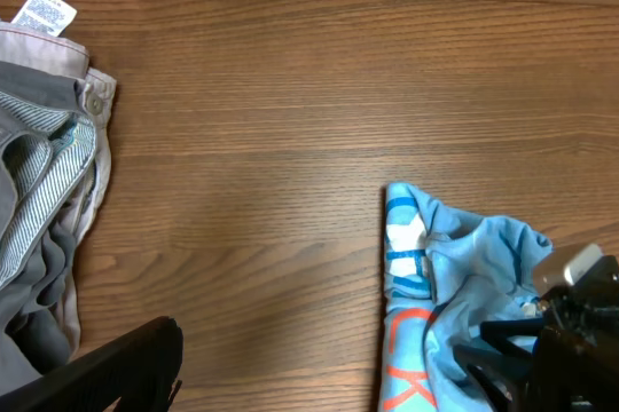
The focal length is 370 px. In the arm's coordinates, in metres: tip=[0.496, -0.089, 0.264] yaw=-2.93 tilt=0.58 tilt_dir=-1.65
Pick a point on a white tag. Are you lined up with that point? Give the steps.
White tag: pixel (46, 16)
Going straight down, the gripper lands at: (307, 266)
Offset right in the picture: about -0.240 m
Offset up in the picture: about 0.223 m
Picture right, in the arm's axes = (cos(yaw), sin(yaw)) = (cos(-2.93), sin(-2.93)) = (-0.978, -0.210)
Picture up, in the arm's axes = (-sin(yaw), cos(yaw)) = (0.210, -0.978)
Move = offset right * picture right + offset up * picture up = -0.240 * (-0.978, -0.210) + 0.223 * (0.210, -0.978) = (0.282, -0.168) m
New position = tip + move = (0.496, -0.089) + (0.282, -0.168) = (0.778, -0.257) m
Length of the move = sqrt(0.282^2 + (-0.168)^2) = 0.328 m
Lined up (within 0.02 m)? 0.328 >= 0.02, so no
